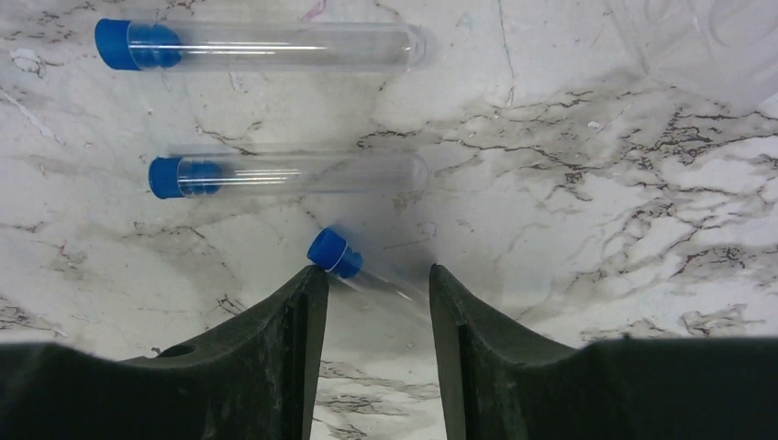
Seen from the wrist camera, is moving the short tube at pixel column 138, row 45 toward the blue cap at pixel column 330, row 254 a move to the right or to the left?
right

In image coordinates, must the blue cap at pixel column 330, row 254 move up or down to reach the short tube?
up

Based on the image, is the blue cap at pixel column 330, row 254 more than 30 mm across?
no

